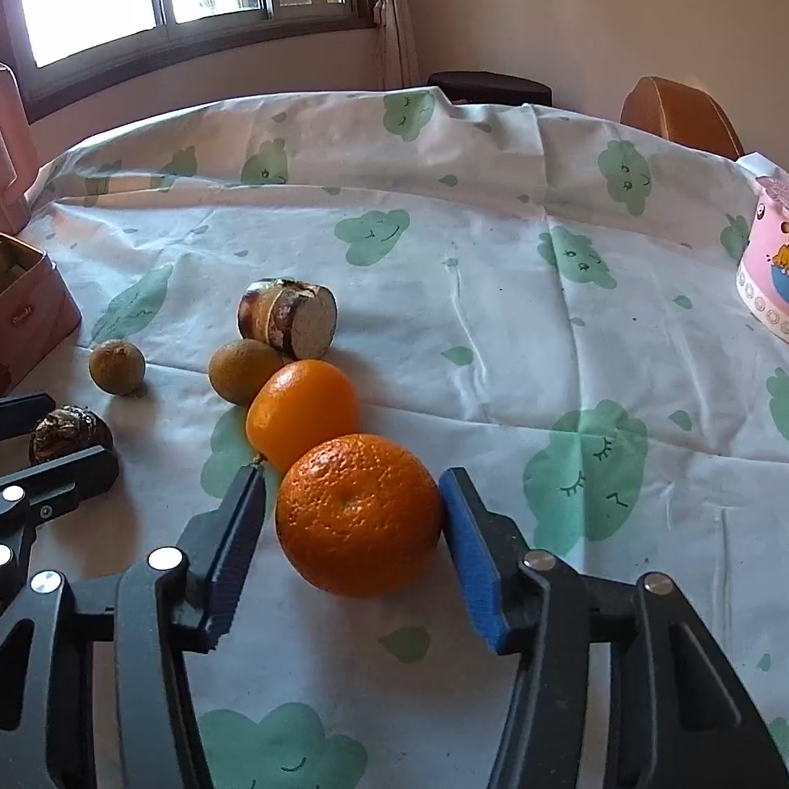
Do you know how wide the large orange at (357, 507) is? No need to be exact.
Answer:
0.04 m.
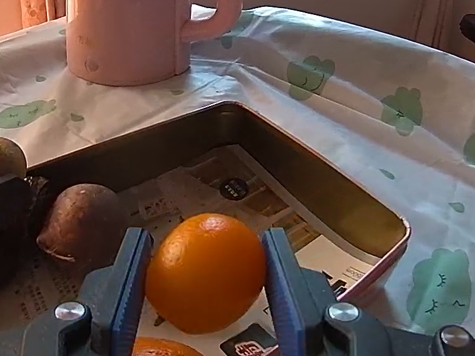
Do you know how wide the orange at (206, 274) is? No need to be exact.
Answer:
0.03 m.
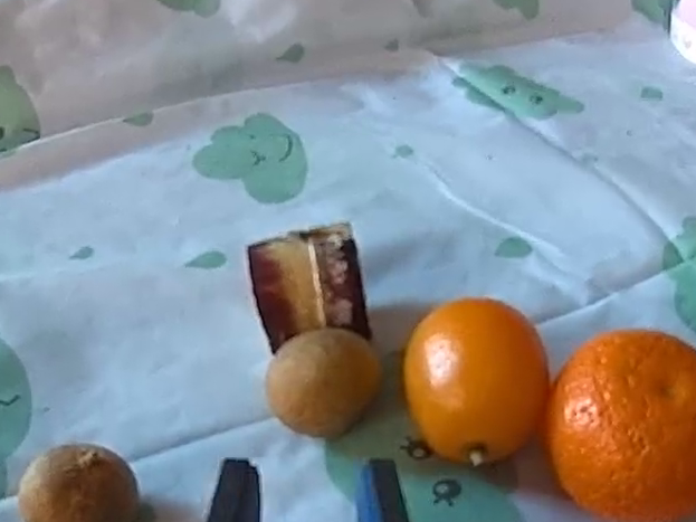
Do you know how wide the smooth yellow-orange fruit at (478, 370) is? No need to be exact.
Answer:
0.03 m.
